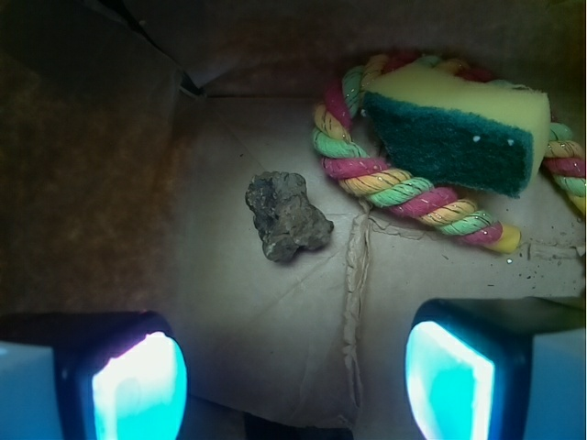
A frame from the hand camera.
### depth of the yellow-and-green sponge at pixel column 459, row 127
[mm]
100mm

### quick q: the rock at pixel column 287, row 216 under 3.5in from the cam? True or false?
False

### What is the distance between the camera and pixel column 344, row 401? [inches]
5.2in

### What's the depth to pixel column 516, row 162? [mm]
93mm

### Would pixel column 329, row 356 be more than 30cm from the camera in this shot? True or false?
False

